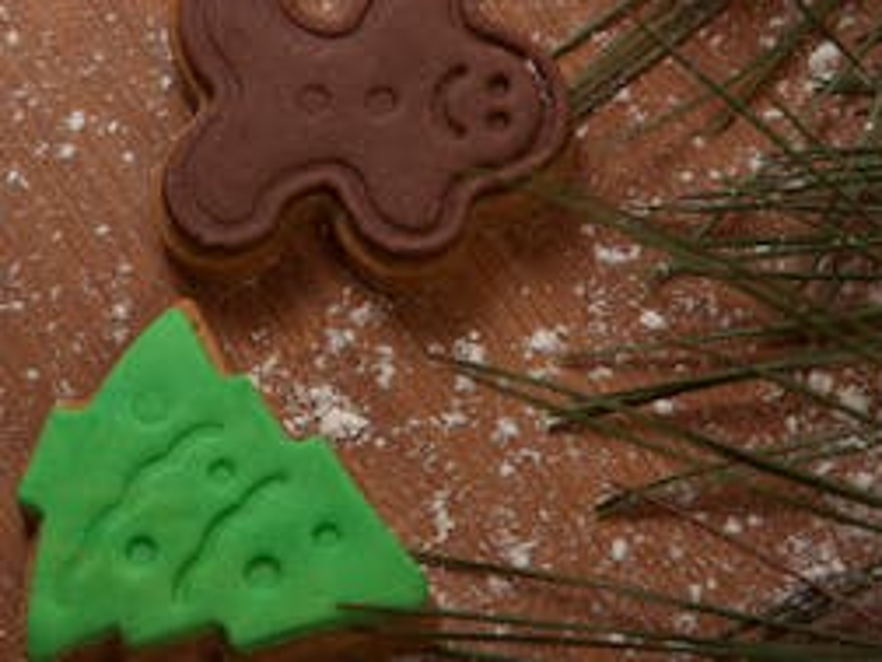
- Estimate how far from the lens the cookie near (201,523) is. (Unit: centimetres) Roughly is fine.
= 49
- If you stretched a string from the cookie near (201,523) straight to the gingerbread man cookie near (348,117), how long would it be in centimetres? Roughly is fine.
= 7
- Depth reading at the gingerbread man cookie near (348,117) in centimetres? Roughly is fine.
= 51
